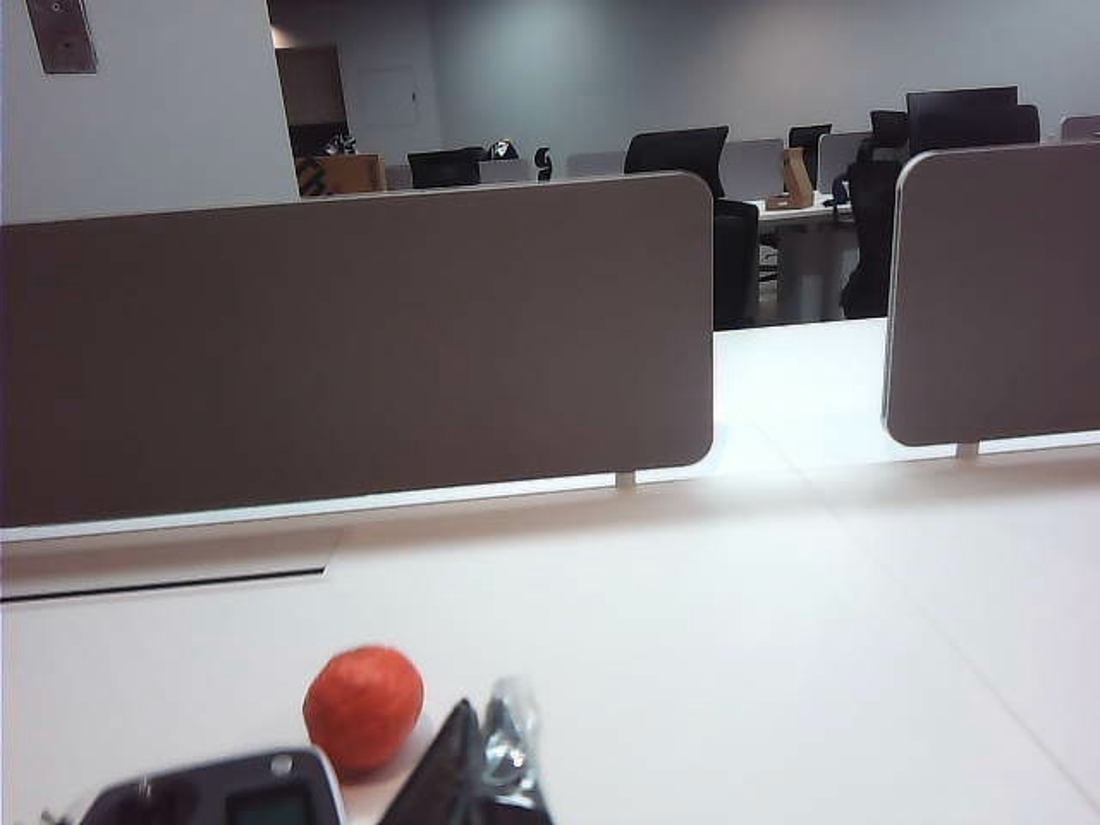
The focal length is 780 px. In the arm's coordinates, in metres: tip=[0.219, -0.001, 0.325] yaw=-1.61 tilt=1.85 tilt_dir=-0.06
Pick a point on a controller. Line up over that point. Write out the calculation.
Controller: pixel (215, 793)
Going straight down, the gripper lands: below the image
Offset right in the image ≈ -0.211 m
Offset up in the image ≈ 0.280 m
Image right, in the arm's axes = (cos(yaw), sin(yaw)) = (cos(-1.61), sin(-1.61)) = (-0.039, -0.999)
Image up, in the arm's axes = (-sin(yaw), cos(yaw)) = (0.999, -0.039)
Move = offset right * image right + offset up * image up = -0.211 * (-0.039, -0.999) + 0.280 * (0.999, -0.039) = (0.288, 0.200) m
Goal = tip + move = (0.219, -0.001) + (0.288, 0.200) = (0.507, 0.199) m
Distance to move = sqrt(0.288^2 + 0.200^2) = 0.351 m
Already lined up (within 0.02 m)? 0.351 >= 0.02, so no
